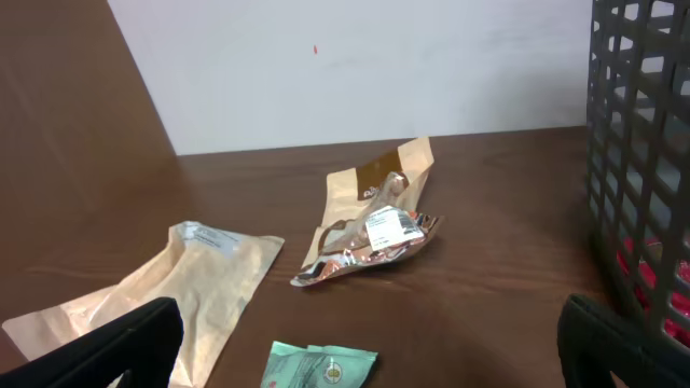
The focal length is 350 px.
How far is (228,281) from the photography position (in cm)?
35.5

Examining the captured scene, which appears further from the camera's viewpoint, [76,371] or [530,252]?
[530,252]

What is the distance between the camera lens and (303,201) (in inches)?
19.65

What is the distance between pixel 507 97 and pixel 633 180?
368 mm

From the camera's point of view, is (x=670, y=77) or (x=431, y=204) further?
(x=431, y=204)

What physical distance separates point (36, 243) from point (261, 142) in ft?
1.237

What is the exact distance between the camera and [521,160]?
1.614 ft

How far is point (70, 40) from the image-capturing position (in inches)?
20.96

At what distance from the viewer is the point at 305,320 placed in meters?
0.317

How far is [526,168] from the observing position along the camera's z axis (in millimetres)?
470

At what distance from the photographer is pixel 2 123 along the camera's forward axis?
1.472 ft

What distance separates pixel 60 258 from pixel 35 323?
240 mm

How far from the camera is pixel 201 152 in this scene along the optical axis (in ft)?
2.400

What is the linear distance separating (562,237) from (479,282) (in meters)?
0.107

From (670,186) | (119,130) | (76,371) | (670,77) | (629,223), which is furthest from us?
(119,130)

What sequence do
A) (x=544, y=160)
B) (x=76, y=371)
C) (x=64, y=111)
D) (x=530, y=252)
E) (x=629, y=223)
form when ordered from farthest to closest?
(x=64, y=111) > (x=544, y=160) > (x=530, y=252) > (x=629, y=223) > (x=76, y=371)

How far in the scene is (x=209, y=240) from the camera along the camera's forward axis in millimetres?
365

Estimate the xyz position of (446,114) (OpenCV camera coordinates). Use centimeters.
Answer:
(16.8, -13.5, 58.9)

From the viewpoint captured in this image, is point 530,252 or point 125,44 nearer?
point 530,252

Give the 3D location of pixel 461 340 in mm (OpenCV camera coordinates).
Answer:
(90, 114, 274)

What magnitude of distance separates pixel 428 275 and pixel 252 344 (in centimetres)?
17.2

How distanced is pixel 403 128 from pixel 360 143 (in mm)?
81

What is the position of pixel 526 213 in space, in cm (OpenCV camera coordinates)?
(20.1, 2.1, 39.0)
